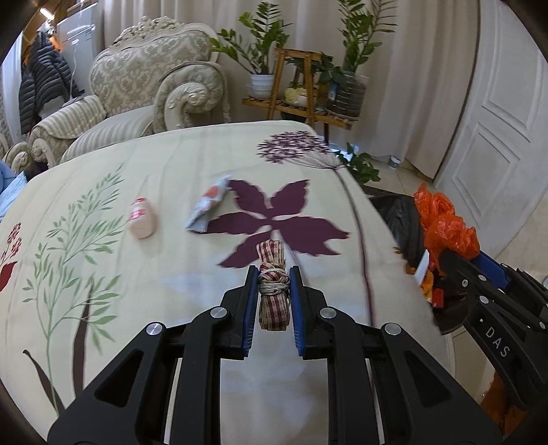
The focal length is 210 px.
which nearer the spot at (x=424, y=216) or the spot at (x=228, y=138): spot at (x=424, y=216)
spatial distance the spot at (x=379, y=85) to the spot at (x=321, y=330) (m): 1.59
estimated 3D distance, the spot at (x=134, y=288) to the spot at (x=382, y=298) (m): 0.20
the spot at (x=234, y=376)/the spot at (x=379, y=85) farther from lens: spot at (x=379, y=85)
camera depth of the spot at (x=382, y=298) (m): 0.14
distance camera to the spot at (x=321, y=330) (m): 0.07
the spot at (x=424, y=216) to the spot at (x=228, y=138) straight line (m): 0.29
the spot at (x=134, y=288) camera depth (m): 0.14
